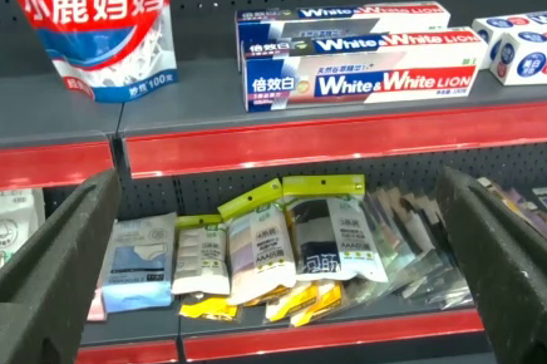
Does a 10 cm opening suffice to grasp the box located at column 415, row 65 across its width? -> yes
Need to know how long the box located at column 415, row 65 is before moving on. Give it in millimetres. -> Roughly 220 mm at its longest.
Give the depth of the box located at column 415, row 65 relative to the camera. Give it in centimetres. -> Its depth is about 38.2 cm.
